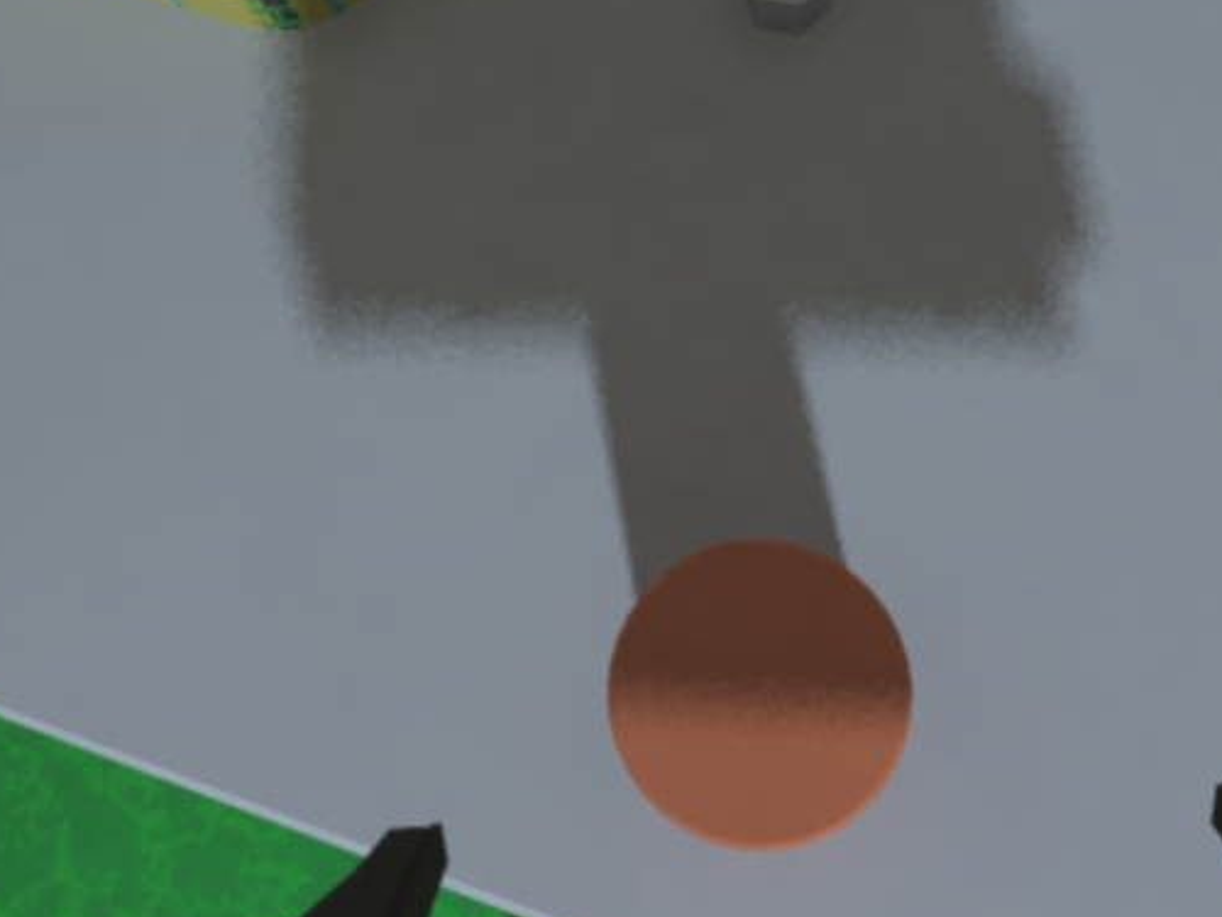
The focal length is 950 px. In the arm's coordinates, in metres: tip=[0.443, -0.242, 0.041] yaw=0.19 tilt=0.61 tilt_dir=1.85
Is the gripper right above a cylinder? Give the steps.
Cylinder: pixel (758, 695)
Going straight down, the gripper lands at: (824, 814)
Gap right in the image ≈ -0.007 m
Gap up in the image ≈ 0.013 m
Image right, in the arm's axes = (cos(yaw), sin(yaw)) = (cos(0.19), sin(0.19)) = (0.982, 0.189)
Image up, in the arm's axes = (-sin(yaw), cos(yaw)) = (-0.189, 0.982)
Move = gap right × image right + gap up × image up = -0.007 × (0.982, 0.189) + 0.013 × (-0.189, 0.982) = (-0.009, 0.011) m
New position = tip + move = (0.443, -0.242) + (-0.009, 0.011) = (0.434, -0.231) m
Length of the move = √((-0.009)² + 0.011²) = 0.014 m
Lined up (within 0.02 m)? 0.014 < 0.02, so yes
